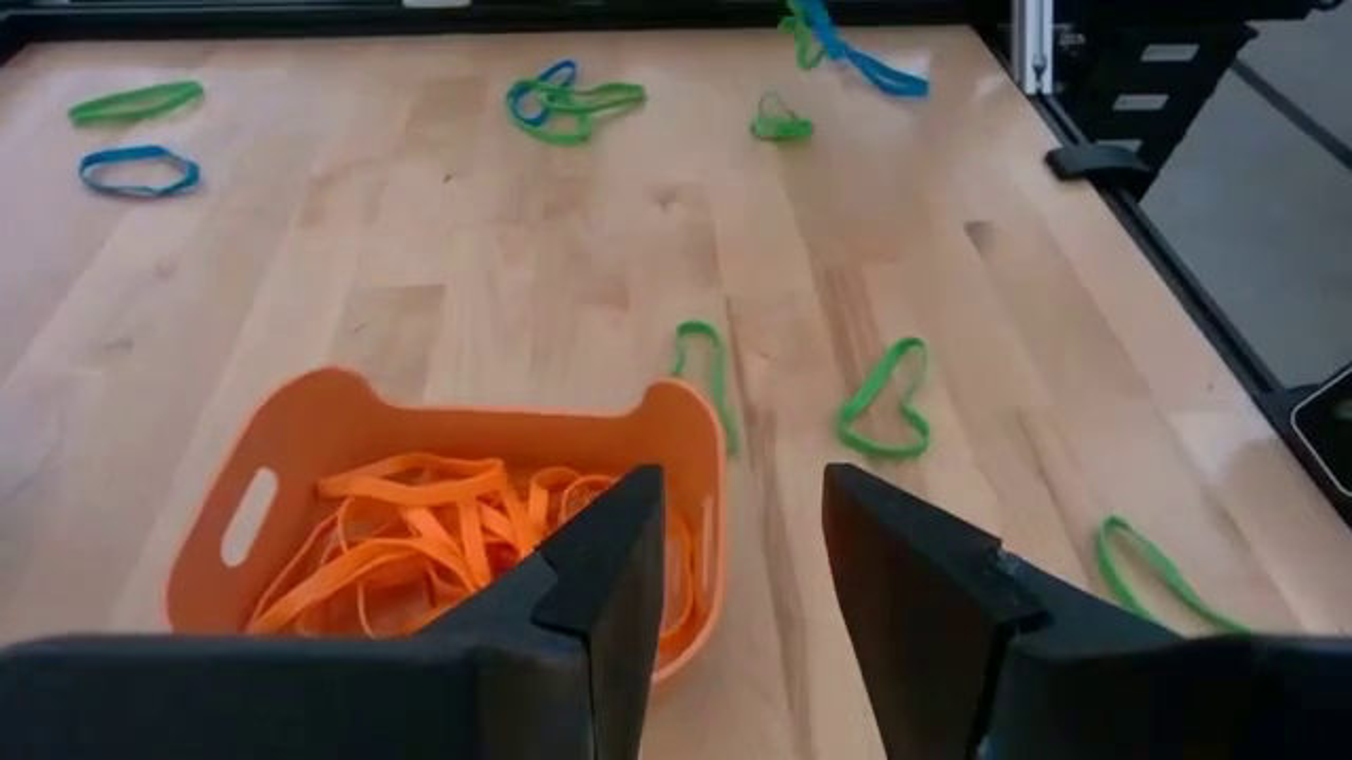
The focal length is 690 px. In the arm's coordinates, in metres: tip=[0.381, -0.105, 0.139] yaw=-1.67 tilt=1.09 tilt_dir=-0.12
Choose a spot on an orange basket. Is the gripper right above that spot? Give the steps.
Orange basket: pixel (326, 429)
Going straight down, the gripper lands at: (701, 752)
Error right in the image ~ -0.134 m
Error up in the image ~ 0.093 m
Image right, in the arm's axes = (cos(yaw), sin(yaw)) = (cos(-1.67), sin(-1.67)) = (-0.099, -0.995)
Image up, in the arm's axes = (-sin(yaw), cos(yaw)) = (0.995, -0.099)
Move = error right * image right + error up * image up = -0.134 * (-0.099, -0.995) + 0.093 * (0.995, -0.099) = (0.106, 0.124) m
Target = tip + move = (0.381, -0.105) + (0.106, 0.124) = (0.487, 0.019) m
Length of the move = sqrt(0.106**2 + 0.124**2) = 0.163 m
Lined up (within 0.02 m)? 0.163 >= 0.02, so no
